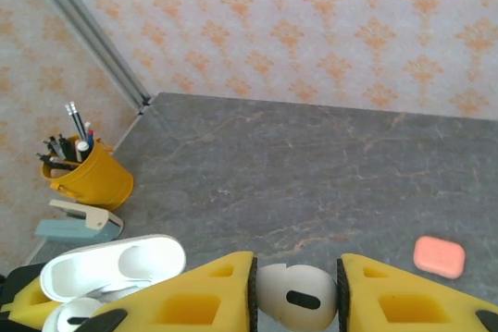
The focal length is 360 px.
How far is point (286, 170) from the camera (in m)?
0.612
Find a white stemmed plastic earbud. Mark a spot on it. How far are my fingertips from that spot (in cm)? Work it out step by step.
Where the fingertips would meet: at (301, 270), depth ≈ 9.3 cm
White stemmed plastic earbud: at (297, 295), depth ≈ 8.4 cm
Ahead = object depth - fingertip depth = 8.4 - 9.3 = -0.9 cm
Right of the fingertips ≈ -0.1 cm
Down from the fingertips ≈ 0.2 cm
Straight-line distance = sqrt(ahead^2 + right^2 + down^2) = sqrt((-0.9)^2 + (-0.1)^2 + 0.2^2) = 0.9 cm
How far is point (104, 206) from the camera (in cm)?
63.2
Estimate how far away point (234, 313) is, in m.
0.062
